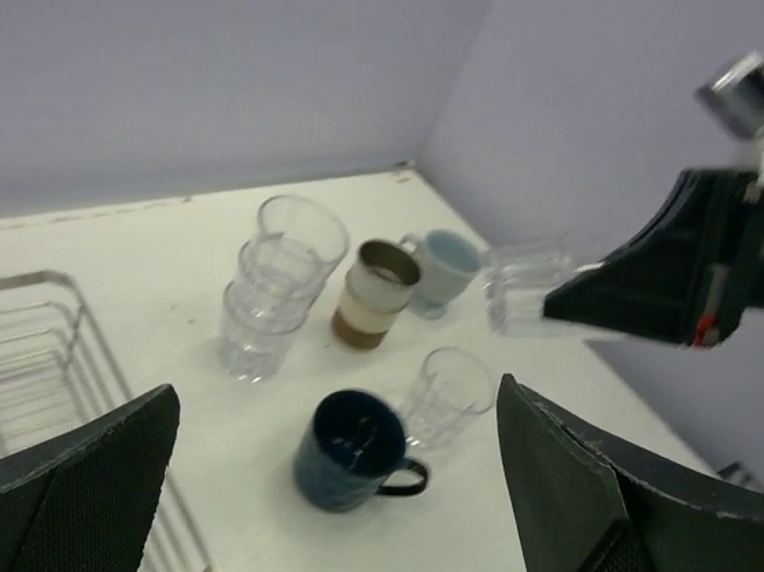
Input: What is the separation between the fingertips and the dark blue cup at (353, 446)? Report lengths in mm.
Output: 398 millimeters
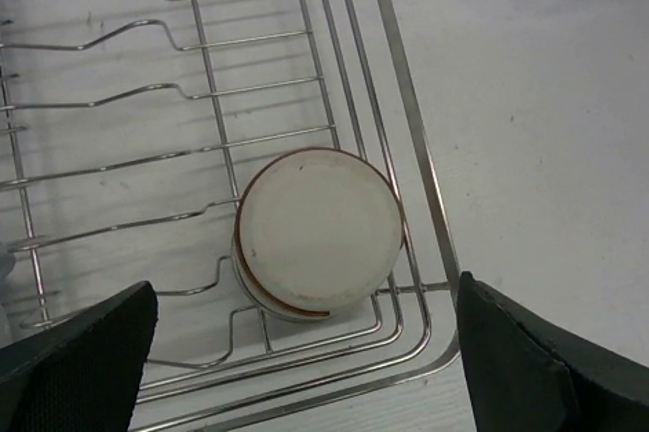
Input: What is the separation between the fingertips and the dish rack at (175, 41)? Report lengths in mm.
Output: 245 millimeters
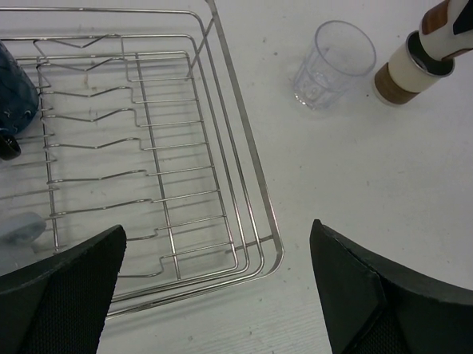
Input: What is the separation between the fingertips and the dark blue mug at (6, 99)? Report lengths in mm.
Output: 260 millimeters
